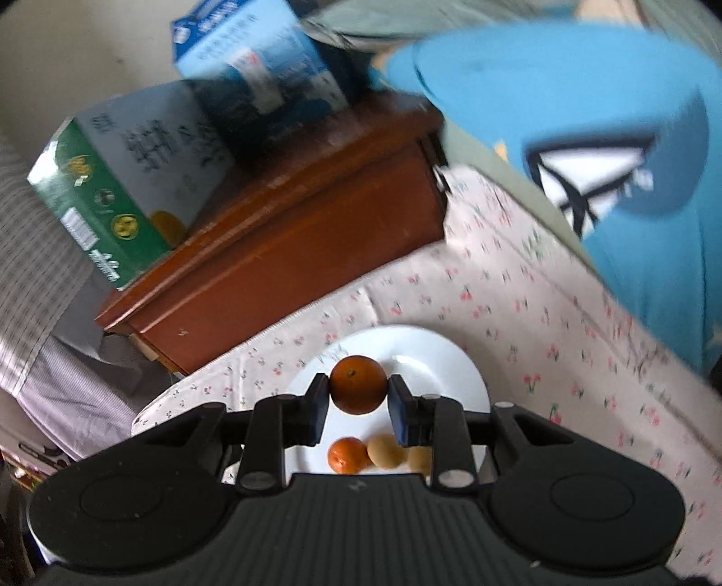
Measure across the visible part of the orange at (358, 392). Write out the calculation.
Real span ≈ 2.5 cm
Endpoints: (358, 355), (358, 414)
Span in the image = 414 − 355 = 59 px
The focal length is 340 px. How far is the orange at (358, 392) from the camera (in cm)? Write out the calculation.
Distance from the camera = focal length × real span ÷ span in the image = 340 × 2.5 ÷ 59 = 14.4 cm
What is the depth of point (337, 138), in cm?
31.6
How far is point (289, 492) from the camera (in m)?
0.053
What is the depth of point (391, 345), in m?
0.313
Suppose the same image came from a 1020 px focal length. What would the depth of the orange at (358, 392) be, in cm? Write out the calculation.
Distance from the camera = focal length × real span ÷ span in the image = 1020 × 2.5 ÷ 59 = 43.2 cm
